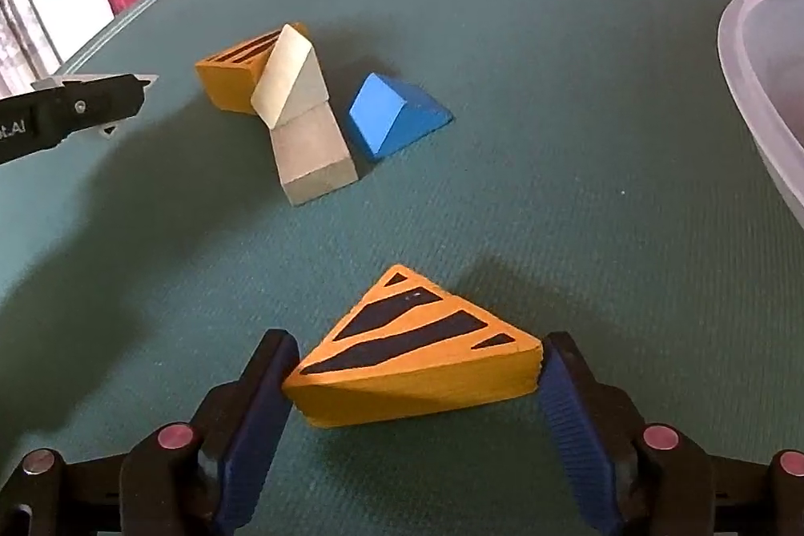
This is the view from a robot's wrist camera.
Input: Need depth of the pale block seen at (313, 157) from the camera.
A. 4.2 cm B. 8.6 cm C. 36.6 cm D. 17.7 cm
Output: D. 17.7 cm
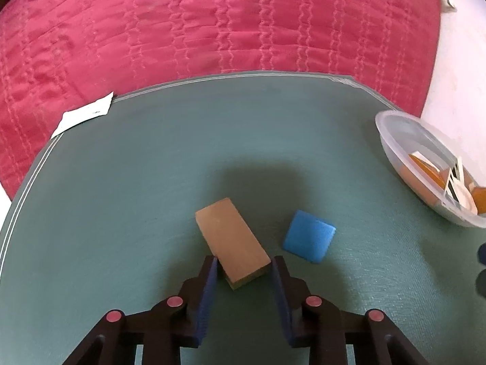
Input: Need depth of the white paper slip seen at (98, 107) from the camera.
A. 15.0 cm B. 31.8 cm
Output: B. 31.8 cm
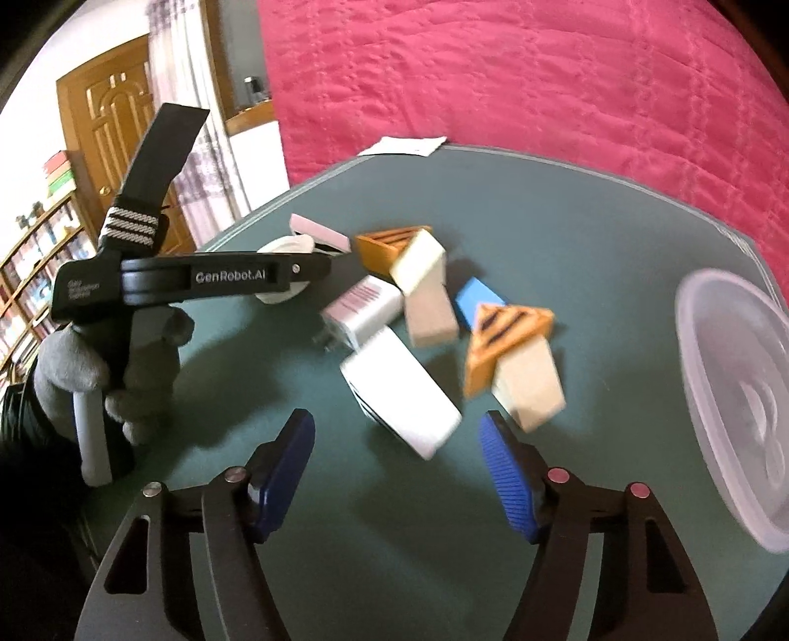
Input: Need depth of the plain wooden block seen at (431, 321) from the camera.
A. 17.3 cm B. 66.0 cm C. 33.8 cm D. 8.9 cm
Output: A. 17.3 cm
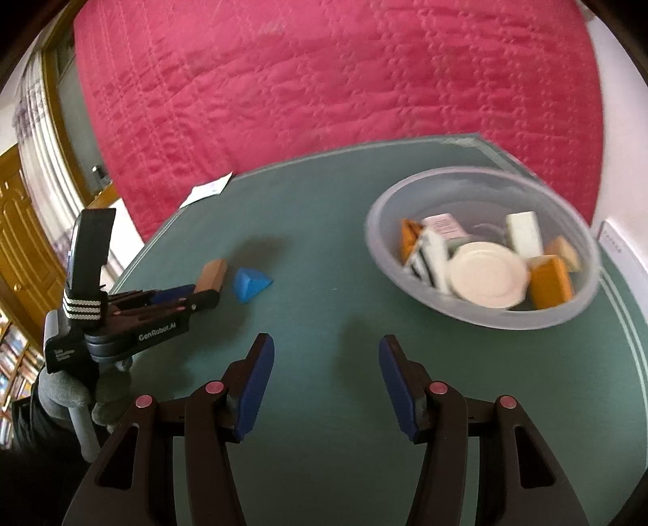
Input: Need depth of the blue block seen at (250, 282) from the camera.
A. 10.8 cm B. 50.1 cm C. 107.9 cm D. 23.3 cm
Output: D. 23.3 cm
